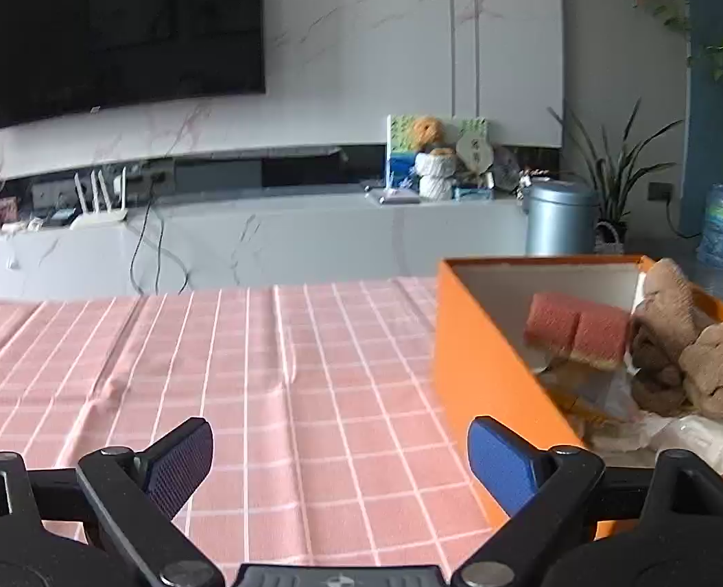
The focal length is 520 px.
(1) Please compute the straight-line distance between the pink checked tablecloth @ (131,366) and the surface at (330,247). Report lengths in inches. (Use "can't see it" if it's out of view.)
Solution: 47.7 in
(2) Camera distance of the surface at (636,507) (inches)?
Solution: 3.3 in
(3) how far past the surface at (658,367) is the surface at (200,94), depth-wise
Report lengths in inches.
Solution: 48.1 in
(4) Does this frame include the brown plush toy? Answer yes or no.
Solution: yes
